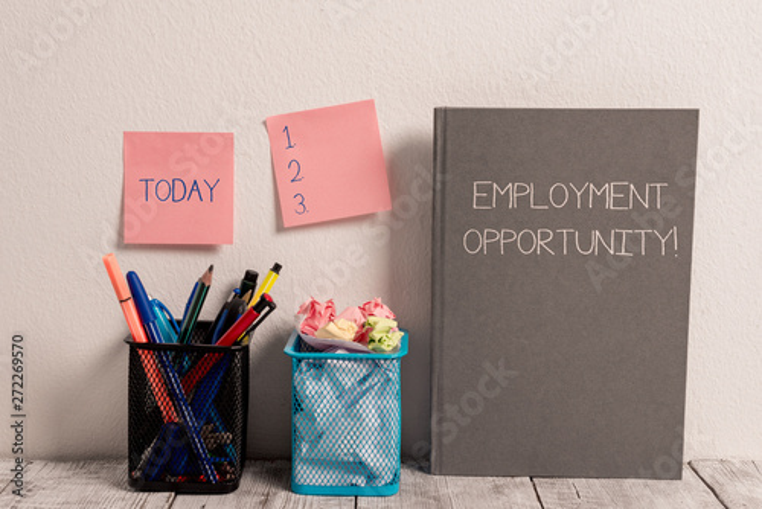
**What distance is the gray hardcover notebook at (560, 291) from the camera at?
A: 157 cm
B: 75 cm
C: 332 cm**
B

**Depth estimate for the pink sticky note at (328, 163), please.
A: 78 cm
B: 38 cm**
A

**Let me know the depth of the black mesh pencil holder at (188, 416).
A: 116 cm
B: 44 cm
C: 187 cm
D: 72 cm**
D

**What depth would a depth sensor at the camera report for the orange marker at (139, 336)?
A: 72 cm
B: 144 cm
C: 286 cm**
A

